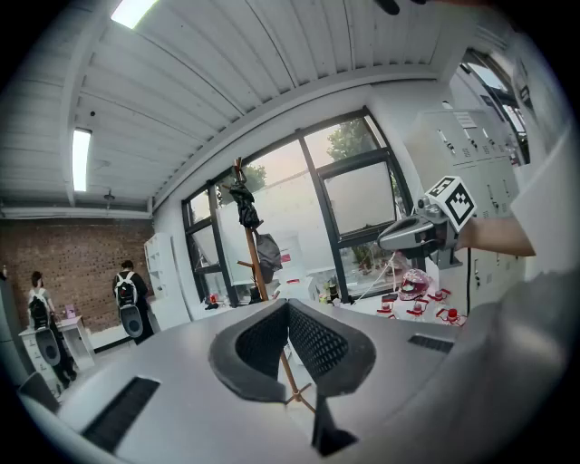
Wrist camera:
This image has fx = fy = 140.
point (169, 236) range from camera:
2.09 m
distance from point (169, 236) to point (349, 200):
3.04 m
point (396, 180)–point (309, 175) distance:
1.02 m
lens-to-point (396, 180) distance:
1.24 m
